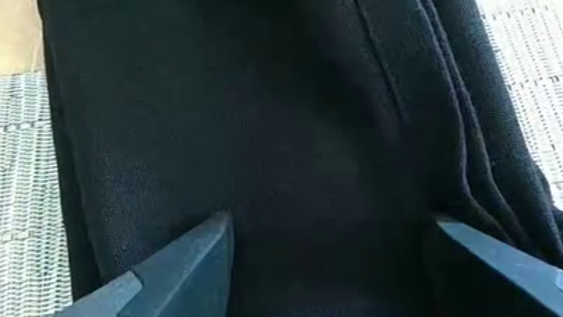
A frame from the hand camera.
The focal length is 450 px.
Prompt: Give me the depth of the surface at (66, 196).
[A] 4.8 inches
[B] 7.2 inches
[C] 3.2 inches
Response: [A] 4.8 inches

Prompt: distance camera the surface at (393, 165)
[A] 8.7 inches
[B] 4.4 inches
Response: [B] 4.4 inches

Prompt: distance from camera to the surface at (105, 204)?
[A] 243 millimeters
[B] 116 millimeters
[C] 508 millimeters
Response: [B] 116 millimeters

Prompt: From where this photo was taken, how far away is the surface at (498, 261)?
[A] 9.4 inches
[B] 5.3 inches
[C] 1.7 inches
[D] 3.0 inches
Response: [D] 3.0 inches

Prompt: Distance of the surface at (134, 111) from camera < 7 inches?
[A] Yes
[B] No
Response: [A] Yes

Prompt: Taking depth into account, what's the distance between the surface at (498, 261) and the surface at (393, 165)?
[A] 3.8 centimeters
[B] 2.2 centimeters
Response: [A] 3.8 centimeters

